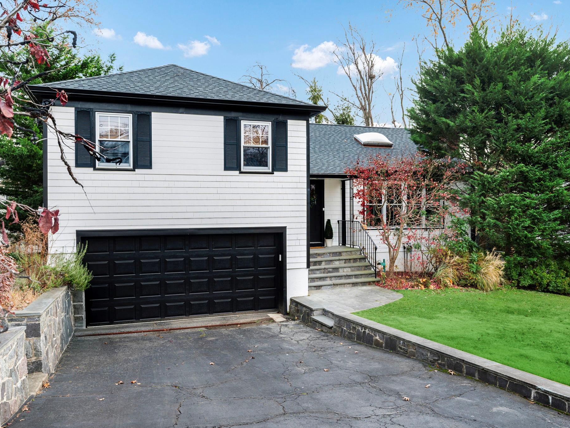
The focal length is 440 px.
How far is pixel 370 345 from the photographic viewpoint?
7.93 meters

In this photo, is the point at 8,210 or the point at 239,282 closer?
the point at 8,210

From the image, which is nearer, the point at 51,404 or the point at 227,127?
the point at 51,404

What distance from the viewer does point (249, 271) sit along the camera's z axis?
11247mm

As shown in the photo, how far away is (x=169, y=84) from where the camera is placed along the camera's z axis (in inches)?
432

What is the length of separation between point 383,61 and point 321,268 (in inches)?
760

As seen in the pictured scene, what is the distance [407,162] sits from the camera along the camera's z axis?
13319 millimetres

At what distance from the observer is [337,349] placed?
781 centimetres

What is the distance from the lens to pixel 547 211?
40.8ft

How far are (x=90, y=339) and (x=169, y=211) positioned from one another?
3.25m

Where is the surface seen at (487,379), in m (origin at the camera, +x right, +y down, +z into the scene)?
(2.69, 2.19, 5.74)

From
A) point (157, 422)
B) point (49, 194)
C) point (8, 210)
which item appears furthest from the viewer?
point (49, 194)

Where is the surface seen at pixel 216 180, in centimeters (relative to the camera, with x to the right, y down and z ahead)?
(-168, -82, 1082)

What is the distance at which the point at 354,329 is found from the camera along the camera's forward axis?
8374 mm

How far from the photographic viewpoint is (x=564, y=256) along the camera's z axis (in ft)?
41.9

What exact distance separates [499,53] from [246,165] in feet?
26.8

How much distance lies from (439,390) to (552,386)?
1.29 metres

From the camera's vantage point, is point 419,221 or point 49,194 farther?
point 419,221

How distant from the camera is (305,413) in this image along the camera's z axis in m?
4.98

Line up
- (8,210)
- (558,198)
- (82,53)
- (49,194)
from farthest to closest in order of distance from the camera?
1. (82,53)
2. (558,198)
3. (49,194)
4. (8,210)

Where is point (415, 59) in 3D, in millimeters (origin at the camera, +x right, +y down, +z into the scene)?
(7538, -8934, 25184)

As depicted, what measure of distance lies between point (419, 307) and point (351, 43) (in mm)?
21447

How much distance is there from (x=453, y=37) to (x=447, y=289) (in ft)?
47.8
